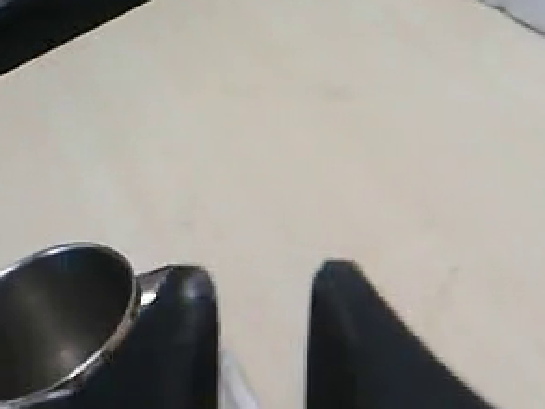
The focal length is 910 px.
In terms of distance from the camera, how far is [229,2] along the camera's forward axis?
72.0 cm

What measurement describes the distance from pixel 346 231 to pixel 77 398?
41.3 cm

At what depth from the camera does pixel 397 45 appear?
61.1cm

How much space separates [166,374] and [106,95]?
0.59 metres

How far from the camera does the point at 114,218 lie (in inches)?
21.84

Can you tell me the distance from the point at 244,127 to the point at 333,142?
6.6 centimetres

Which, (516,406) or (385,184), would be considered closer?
(516,406)

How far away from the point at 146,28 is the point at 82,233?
23.7 centimetres

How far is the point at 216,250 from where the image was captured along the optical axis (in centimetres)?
50.8

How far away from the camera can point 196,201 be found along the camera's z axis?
544mm

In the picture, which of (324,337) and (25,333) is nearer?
(324,337)

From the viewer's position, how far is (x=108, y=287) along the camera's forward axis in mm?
407

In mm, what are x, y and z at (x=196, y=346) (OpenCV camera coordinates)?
(-8, 14, 95)

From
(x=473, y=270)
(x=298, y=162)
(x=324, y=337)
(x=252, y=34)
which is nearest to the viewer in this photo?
(x=324, y=337)

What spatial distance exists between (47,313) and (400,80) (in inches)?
10.86

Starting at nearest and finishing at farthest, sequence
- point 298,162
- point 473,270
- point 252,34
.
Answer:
point 473,270 < point 298,162 < point 252,34

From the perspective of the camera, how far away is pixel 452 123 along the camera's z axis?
538 mm

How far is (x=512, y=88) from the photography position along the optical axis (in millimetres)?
547

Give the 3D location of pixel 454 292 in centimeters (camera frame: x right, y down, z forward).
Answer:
(8.6, 4.1, 44.4)

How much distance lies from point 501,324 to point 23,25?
0.66 meters

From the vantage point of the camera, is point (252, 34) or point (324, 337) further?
point (252, 34)

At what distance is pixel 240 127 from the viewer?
58.9 cm

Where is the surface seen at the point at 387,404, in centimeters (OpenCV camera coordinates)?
(1.0, 1.7, 8.3)
